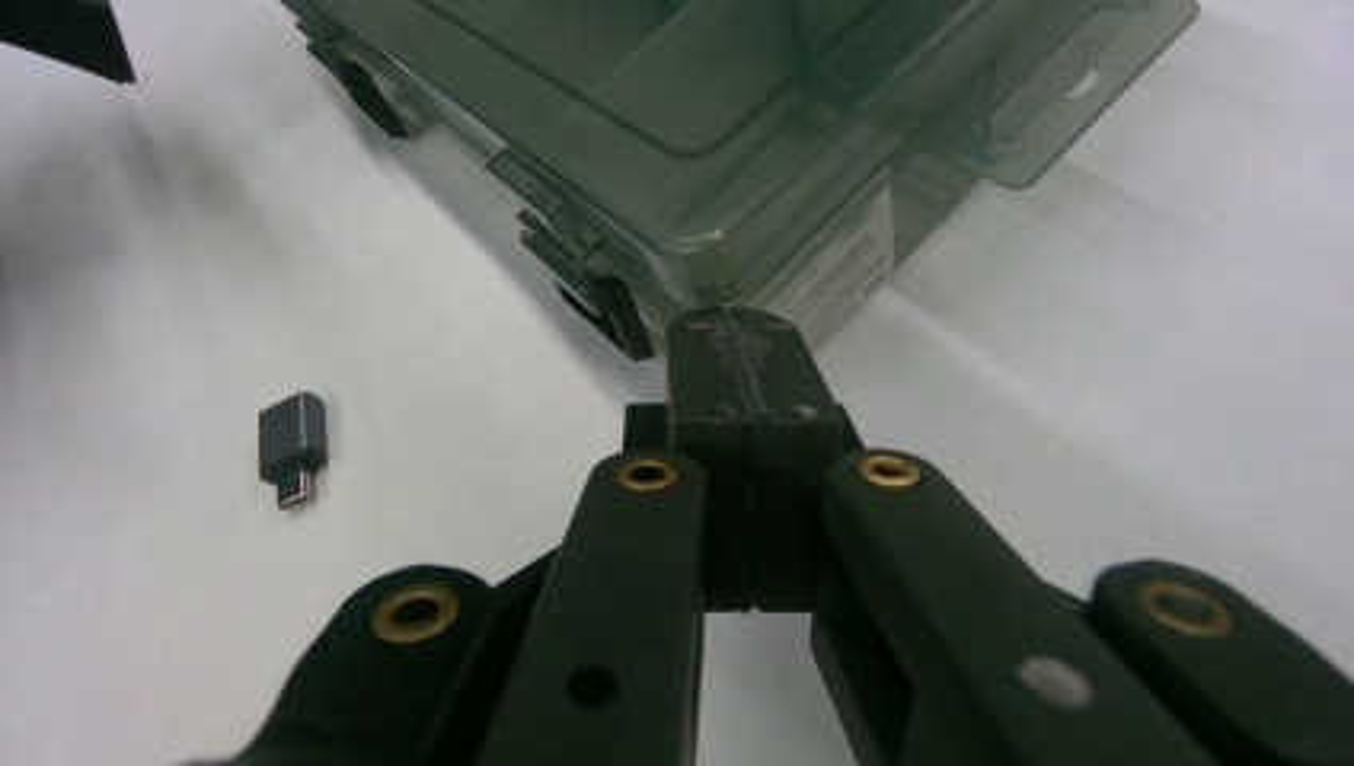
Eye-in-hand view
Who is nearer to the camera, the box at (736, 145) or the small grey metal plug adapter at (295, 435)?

The box

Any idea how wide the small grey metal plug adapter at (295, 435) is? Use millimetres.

16 mm

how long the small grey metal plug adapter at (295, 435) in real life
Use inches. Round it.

1 in

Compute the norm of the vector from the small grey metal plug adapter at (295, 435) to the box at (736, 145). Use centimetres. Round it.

12 cm

